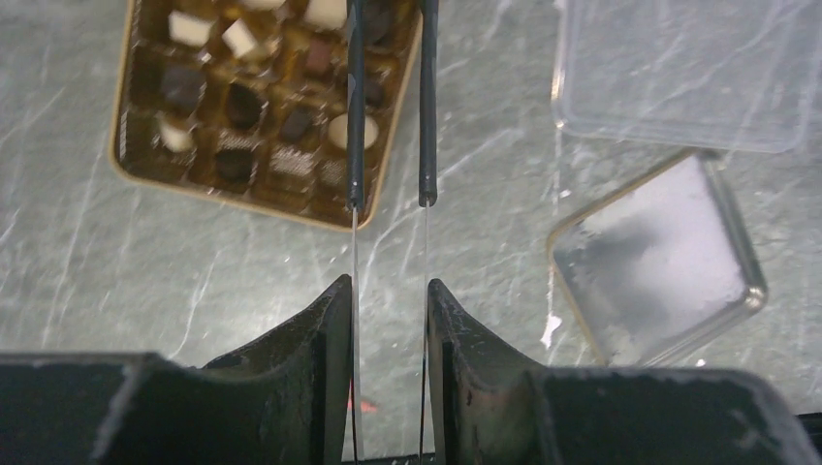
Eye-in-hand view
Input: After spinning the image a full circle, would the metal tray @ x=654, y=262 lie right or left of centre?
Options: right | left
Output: right
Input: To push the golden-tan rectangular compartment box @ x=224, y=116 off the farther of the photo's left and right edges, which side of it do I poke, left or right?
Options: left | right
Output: left
